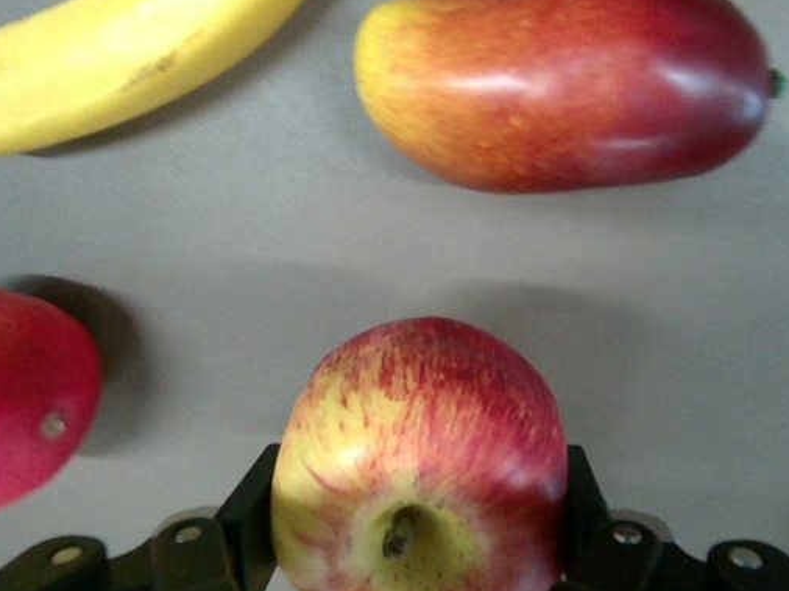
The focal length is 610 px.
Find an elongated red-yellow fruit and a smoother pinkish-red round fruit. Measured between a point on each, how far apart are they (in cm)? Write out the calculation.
Elongated red-yellow fruit: at (566, 75), depth ~ 15.5 cm
Smoother pinkish-red round fruit: at (11, 396), depth ~ 18.7 cm
Gap in the image plane ~ 19.0 cm
Depth gap = 18.7 - 15.5 = 3.2 cm
Straight-line distance = sqrt(gap in the image plane**2 + depth gap**2) = sqrt(19.0**2 + 3.2**2) = 19.3 cm
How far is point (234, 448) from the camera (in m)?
0.248
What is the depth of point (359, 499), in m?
0.120
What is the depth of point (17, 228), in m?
0.232
